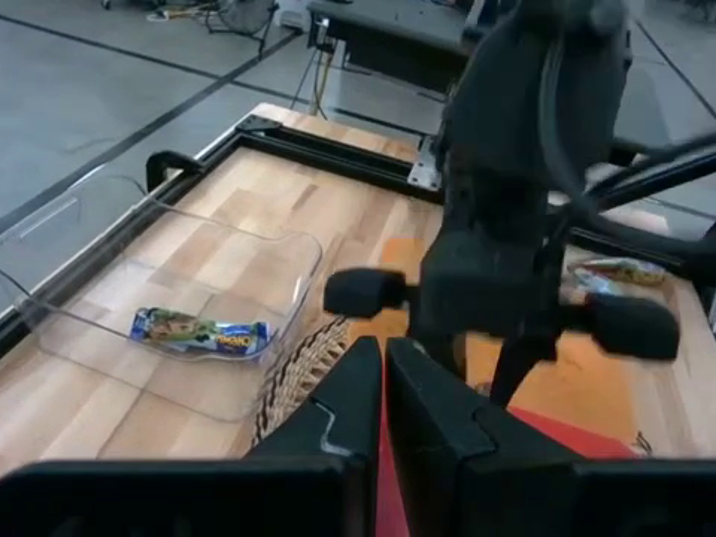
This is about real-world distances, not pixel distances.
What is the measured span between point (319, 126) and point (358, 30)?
271mm

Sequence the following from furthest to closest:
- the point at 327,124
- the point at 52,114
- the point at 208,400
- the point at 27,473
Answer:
the point at 52,114
the point at 327,124
the point at 208,400
the point at 27,473

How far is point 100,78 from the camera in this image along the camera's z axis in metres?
2.822

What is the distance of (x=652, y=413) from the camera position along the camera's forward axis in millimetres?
514

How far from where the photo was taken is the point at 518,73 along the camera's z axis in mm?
191

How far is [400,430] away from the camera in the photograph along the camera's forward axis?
88 millimetres

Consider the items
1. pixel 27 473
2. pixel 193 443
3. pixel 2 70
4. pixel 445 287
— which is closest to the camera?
pixel 27 473

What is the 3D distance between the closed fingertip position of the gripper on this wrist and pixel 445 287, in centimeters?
11.5

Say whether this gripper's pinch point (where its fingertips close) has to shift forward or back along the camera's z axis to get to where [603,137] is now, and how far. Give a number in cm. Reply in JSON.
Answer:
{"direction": "forward", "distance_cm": 8.3}

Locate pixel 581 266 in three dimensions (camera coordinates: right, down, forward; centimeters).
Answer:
(30.2, -0.3, 66.8)

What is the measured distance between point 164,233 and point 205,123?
2.255 meters

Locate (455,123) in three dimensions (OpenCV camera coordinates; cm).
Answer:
(4.2, -6.2, 21.0)

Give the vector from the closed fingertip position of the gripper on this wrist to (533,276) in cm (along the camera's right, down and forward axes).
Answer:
(7.0, -1.7, 10.1)

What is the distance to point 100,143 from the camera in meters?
2.315

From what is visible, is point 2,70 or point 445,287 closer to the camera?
point 445,287

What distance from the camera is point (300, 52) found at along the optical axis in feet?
12.019

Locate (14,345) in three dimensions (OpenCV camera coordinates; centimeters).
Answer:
(-31.9, 7.1, 43.1)

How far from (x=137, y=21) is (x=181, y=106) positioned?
1465 mm

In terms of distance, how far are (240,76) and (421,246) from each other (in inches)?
118.70

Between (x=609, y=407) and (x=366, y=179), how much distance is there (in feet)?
1.517

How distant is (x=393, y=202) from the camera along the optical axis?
29.03 inches

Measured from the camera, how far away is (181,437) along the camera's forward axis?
400mm

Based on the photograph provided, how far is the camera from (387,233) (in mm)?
676

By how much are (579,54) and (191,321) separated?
15.39 inches

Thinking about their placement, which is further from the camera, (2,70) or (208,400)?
(2,70)

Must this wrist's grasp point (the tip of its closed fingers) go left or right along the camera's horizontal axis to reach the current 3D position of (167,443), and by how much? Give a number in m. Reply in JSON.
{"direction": "left", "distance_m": 0.164}
